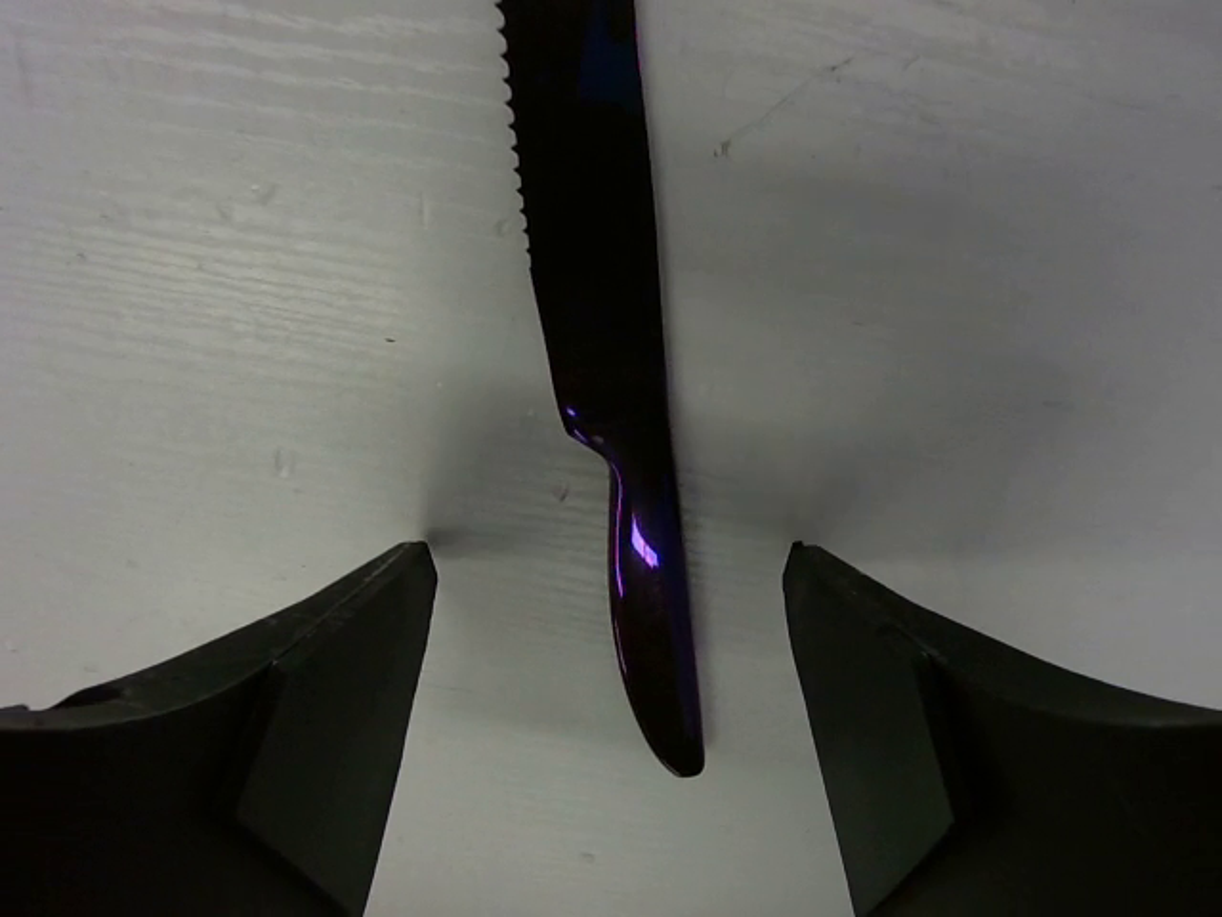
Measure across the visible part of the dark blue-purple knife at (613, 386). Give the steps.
Actual size ~ 1.9 cm
Endpoints: (554, 392), (665, 382)
Size in pixels = sqrt((665 - 554)**2 + (392 - 382)**2) = 111 px
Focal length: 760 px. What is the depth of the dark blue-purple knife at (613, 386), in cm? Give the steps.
Depth = focal length * actual size / size in pixels = 760 * 1.9 / 111 = 13.0 cm
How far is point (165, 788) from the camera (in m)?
0.061
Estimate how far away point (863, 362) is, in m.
0.127
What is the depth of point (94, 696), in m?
0.075
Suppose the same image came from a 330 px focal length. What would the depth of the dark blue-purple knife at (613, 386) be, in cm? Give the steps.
Depth = focal length * actual size / size in pixels = 330 * 1.9 / 111 = 5.6 cm
